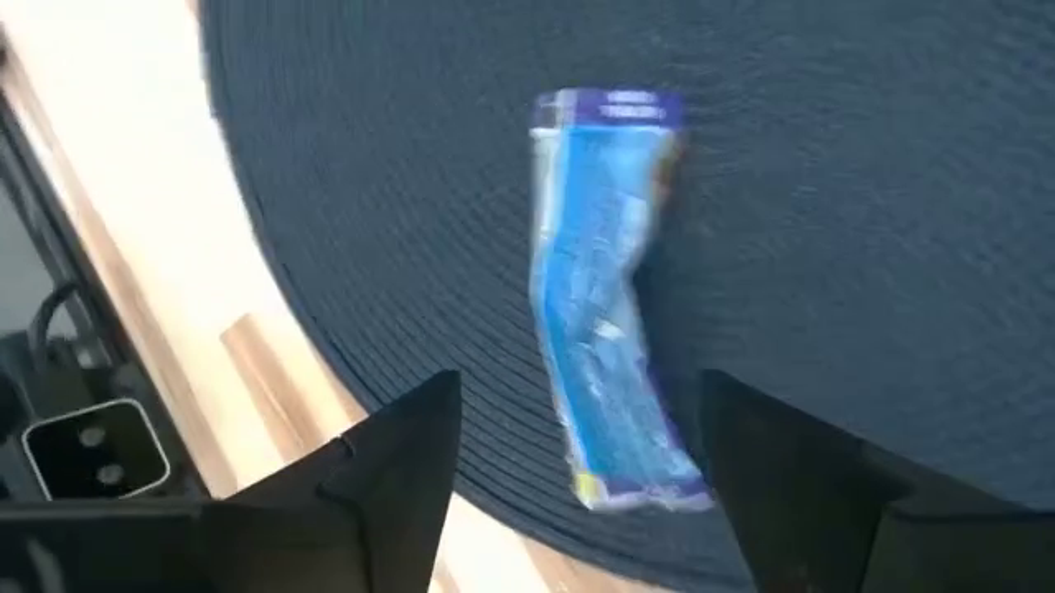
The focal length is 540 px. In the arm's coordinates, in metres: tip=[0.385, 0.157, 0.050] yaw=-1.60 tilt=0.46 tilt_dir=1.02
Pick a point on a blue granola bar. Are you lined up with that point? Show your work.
Blue granola bar: at (602, 297)
Going straight down, the gripper lands at: (630, 346)
Gap right in the picture ≈ -0.007 m
Gap up in the picture ≈ 0.014 m
Picture right, in the arm's axes = (cos(yaw), sin(yaw)) = (cos(-1.60), sin(-1.60)) = (-0.029, -1.000)
Picture up, in the arm's axes = (-sin(yaw), cos(yaw)) = (1.000, -0.029)
Move = gap right × picture right + gap up × picture up = -0.007 × (-0.029, -1.000) + 0.014 × (1.000, -0.029) = (0.014, 0.007) m
Target = tip + move = (0.385, 0.157) + (0.014, 0.007) = (0.399, 0.164) m
Length of the move = √(0.014² + 0.007²) = 0.016 m
Lined up (within 0.02 m)? 0.016 < 0.02, so yes
